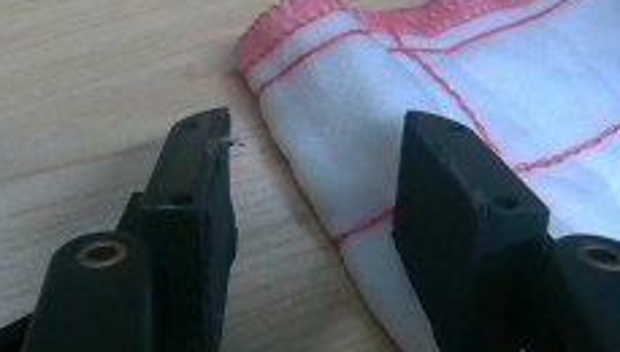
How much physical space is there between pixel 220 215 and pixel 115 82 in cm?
4.9

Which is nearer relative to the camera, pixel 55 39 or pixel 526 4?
pixel 55 39

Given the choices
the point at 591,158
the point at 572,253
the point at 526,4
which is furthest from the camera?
the point at 526,4

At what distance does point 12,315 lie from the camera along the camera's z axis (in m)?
0.092

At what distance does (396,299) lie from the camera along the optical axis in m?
0.098

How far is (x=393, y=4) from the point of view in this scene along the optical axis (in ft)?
0.489

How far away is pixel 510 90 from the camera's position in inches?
5.03

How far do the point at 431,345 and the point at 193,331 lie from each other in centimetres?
4.2

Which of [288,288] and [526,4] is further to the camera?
[526,4]

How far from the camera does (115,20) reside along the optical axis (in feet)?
0.403

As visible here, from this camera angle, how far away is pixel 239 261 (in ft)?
0.351

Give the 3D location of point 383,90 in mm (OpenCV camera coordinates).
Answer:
(12, -15, 101)

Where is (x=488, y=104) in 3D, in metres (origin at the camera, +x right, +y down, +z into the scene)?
(0.036, -0.015, 0.122)

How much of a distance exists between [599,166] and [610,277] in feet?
0.194

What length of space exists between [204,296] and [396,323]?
0.135 ft

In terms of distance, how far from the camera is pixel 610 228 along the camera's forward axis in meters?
0.109

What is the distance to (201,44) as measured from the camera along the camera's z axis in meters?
0.126

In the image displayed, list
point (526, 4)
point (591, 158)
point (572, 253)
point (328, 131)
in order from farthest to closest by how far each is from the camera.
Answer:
1. point (526, 4)
2. point (591, 158)
3. point (328, 131)
4. point (572, 253)

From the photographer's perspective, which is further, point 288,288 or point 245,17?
point 245,17

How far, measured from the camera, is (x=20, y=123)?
106mm

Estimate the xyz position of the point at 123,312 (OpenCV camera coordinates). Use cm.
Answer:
(-1.9, 1.4, 6.0)

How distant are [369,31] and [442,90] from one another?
0.018 metres

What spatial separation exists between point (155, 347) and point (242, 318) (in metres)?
0.045
